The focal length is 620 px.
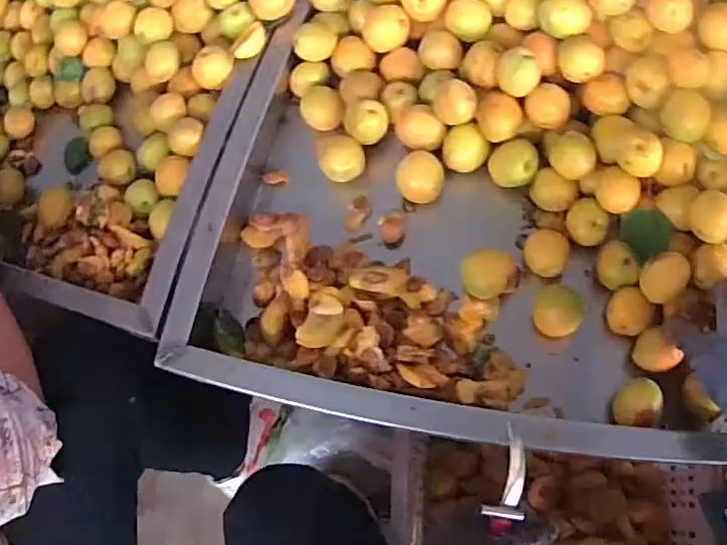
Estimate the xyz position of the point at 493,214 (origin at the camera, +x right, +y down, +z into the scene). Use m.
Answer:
(0.130, -0.058, 0.607)

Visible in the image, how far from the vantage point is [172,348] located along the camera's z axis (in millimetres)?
530

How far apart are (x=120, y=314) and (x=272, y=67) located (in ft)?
0.953

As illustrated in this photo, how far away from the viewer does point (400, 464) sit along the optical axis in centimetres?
62.9

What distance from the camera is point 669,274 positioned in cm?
47.0

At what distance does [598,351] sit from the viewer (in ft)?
1.711

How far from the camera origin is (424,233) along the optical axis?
59.5 cm

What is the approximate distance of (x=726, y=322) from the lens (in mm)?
402

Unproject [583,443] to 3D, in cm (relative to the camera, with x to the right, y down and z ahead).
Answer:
(16.7, 14.0, 45.5)

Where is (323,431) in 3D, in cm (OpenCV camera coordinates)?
(-6.3, 23.2, 88.5)

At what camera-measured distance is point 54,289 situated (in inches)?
21.78

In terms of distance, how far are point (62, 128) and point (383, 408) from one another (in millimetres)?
529

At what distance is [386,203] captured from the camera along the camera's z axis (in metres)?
0.616

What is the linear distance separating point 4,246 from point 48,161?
0.409 feet

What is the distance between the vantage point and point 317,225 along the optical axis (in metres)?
0.628
